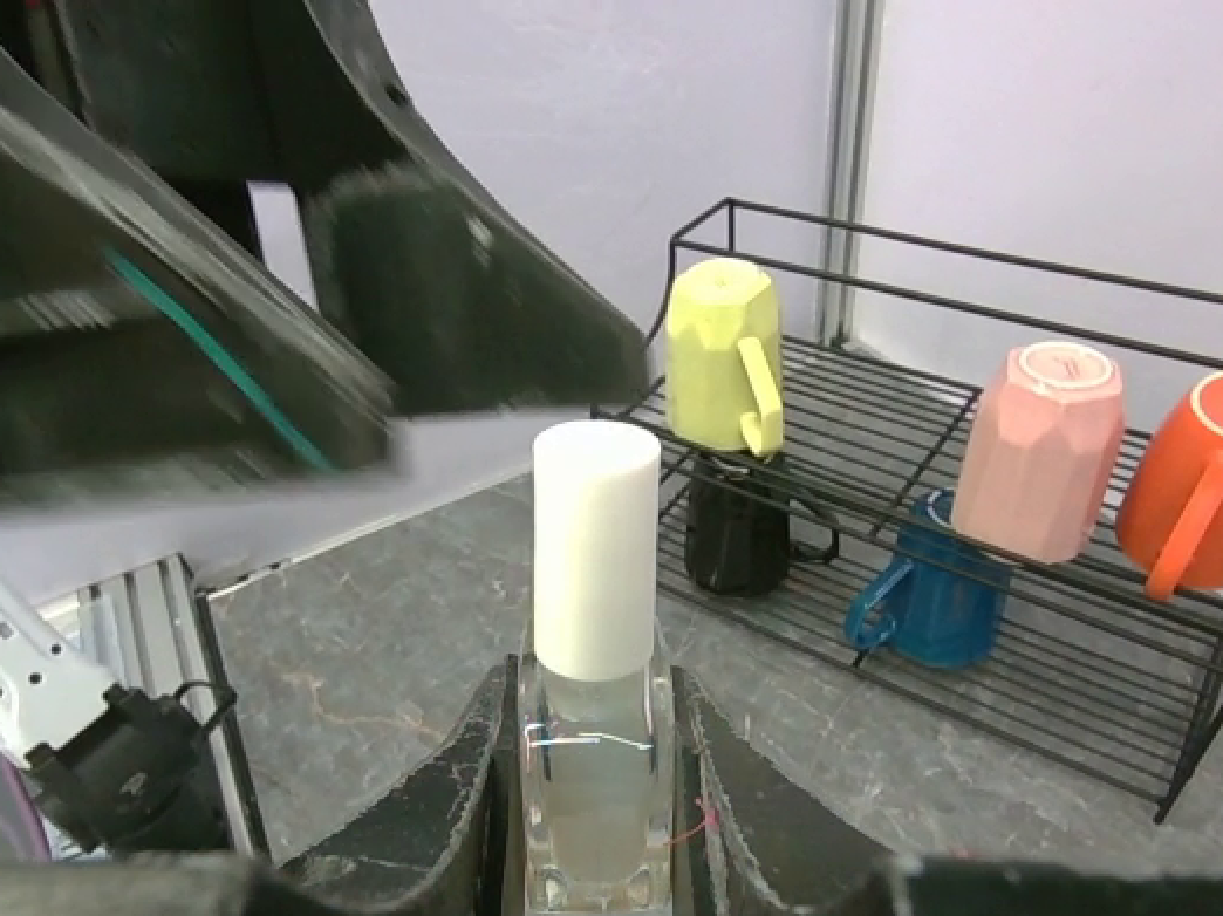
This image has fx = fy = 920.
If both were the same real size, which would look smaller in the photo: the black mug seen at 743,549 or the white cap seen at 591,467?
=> the black mug
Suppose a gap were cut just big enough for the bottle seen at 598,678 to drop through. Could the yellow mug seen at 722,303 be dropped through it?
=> no
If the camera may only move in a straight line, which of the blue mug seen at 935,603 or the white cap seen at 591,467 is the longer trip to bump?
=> the blue mug
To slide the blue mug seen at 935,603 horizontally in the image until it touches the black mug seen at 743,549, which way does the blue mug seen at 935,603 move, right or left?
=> left
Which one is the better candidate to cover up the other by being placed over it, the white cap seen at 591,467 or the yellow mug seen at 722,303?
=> the yellow mug
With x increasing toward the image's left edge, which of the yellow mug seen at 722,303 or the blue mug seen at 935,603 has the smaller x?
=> the blue mug
